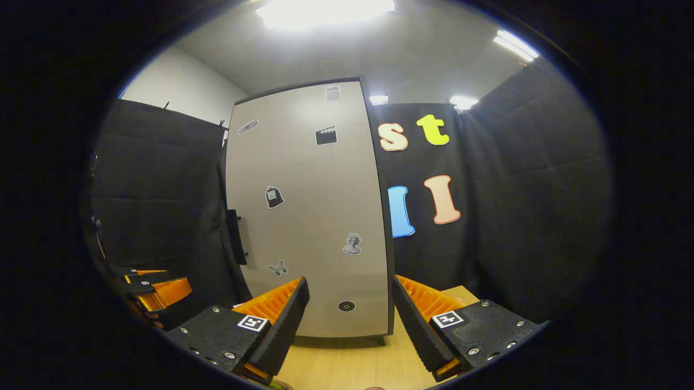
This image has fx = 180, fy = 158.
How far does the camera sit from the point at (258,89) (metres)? 1.865
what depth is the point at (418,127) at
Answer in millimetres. 948
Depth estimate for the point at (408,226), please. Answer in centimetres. 83.8
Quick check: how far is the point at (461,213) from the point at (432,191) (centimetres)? 21.4
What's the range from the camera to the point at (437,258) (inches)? 30.3
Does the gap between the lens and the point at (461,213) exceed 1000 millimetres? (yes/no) no
